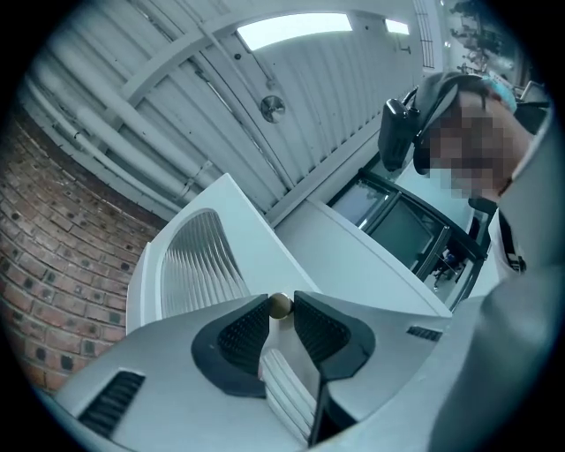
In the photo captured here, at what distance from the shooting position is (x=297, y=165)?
164.2cm

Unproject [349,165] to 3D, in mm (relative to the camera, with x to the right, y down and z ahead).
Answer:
(962, -872, 1727)

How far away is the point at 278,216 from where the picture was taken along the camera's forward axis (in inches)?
67.50

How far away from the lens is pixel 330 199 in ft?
6.35

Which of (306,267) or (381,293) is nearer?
(381,293)

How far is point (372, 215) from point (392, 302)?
1036 millimetres

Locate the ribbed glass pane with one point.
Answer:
(199, 260)

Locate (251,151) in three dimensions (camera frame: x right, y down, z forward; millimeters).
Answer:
(-324, -755, 1237)

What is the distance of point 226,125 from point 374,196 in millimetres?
2004

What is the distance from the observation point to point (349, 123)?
158.9cm

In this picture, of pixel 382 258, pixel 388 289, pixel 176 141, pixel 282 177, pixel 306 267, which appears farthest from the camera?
pixel 282 177

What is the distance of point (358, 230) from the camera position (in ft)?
4.23

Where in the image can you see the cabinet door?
(252, 225)

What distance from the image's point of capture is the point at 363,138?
1678mm

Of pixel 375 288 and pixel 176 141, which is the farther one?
pixel 375 288

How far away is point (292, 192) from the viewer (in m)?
1.78

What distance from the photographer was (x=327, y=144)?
1.66 metres

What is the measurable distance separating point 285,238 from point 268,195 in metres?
0.60

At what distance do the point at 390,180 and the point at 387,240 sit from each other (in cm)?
95.7
